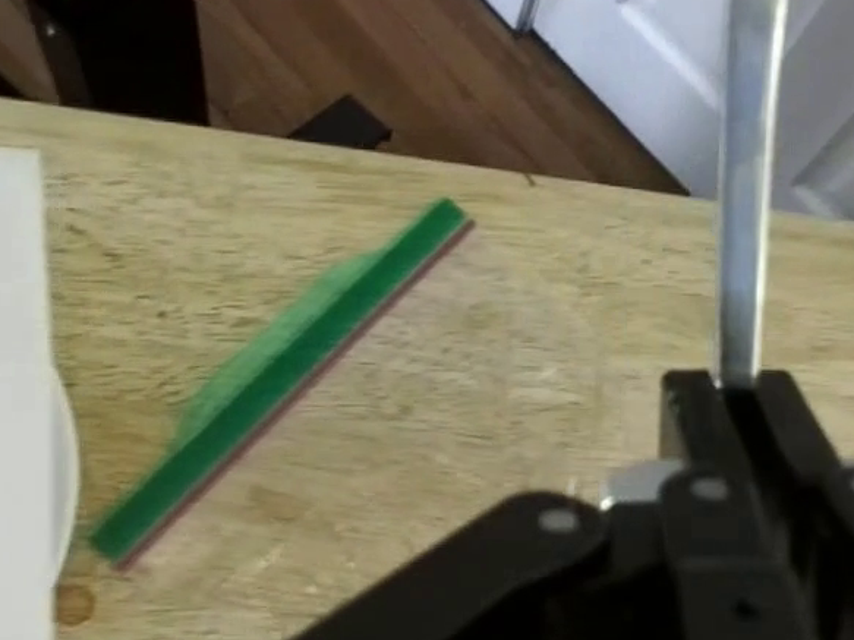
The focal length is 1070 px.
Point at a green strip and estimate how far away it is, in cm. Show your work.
Pixel: (264, 374)
Edges: (92, 545), (438, 201)
Size in pixels = sqrt((438 - 92)^2 + (545 - 201)^2) = 488 px
True size ≈ 16.4 cm
Depth = focal length * true size / size in pixels = 1070 * 16.4 / 488 = 36.0 cm
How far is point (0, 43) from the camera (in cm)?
120.7
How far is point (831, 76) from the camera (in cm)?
117.9
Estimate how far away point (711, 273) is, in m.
0.410
